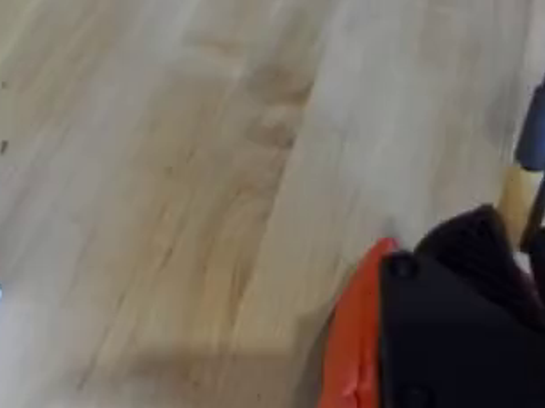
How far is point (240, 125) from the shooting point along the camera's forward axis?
416 millimetres

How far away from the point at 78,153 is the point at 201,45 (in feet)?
0.348

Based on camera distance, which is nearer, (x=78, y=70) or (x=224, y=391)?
(x=224, y=391)

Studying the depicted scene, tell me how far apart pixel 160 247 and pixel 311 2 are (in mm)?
203

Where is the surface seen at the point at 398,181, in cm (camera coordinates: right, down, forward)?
(8.0, -1.4, 40.3)

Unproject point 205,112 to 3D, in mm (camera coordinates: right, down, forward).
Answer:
(-42, -58, 419)

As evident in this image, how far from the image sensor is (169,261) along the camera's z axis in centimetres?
38.1

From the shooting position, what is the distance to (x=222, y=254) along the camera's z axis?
38.3 centimetres

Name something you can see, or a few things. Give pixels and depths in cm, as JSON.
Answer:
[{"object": "pen", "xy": [540, 148], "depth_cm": 18.6}]

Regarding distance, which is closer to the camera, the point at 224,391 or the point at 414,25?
the point at 224,391

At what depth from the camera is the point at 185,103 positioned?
16.57 inches

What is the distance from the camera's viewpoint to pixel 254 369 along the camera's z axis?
14.09 inches

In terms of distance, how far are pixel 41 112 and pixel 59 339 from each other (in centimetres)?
14.1

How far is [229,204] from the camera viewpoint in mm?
395

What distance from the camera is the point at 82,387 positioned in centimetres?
35.5

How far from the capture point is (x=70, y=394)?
0.354m

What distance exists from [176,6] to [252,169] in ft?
0.438
